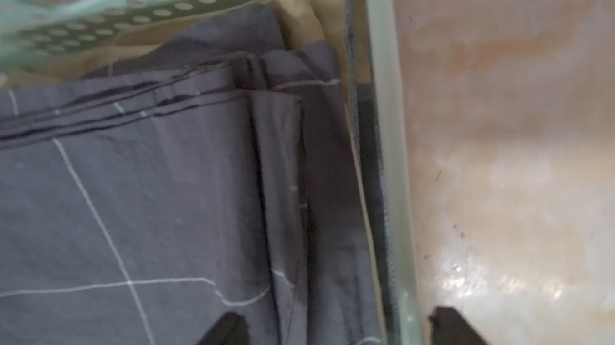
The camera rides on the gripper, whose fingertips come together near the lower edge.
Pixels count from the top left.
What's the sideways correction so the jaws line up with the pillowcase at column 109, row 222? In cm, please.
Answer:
Left 9.6 cm
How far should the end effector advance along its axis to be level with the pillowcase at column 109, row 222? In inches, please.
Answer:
1.7 in
